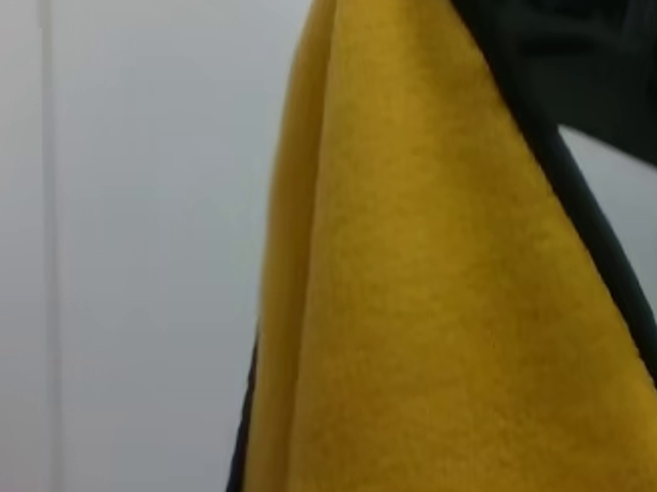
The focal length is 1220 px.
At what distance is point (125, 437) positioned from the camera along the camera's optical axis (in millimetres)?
636

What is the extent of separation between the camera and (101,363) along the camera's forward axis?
0.63 metres

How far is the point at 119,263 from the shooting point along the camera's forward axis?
0.64 m

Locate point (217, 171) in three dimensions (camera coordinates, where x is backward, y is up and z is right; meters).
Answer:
(-0.710, 0.043, -0.064)

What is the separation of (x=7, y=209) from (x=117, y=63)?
11.1 cm

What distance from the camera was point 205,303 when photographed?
0.69m

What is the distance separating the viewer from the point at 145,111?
66.4 centimetres

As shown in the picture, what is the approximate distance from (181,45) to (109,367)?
0.19 m

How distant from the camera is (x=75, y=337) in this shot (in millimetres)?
611

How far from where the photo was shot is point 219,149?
711 millimetres

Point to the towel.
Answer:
(445,431)

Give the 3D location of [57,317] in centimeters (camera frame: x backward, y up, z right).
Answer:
(-60.3, -3.5, -13.1)

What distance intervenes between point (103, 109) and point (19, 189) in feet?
0.24

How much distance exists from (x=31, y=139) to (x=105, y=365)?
0.391ft

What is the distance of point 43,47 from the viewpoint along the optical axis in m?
0.61
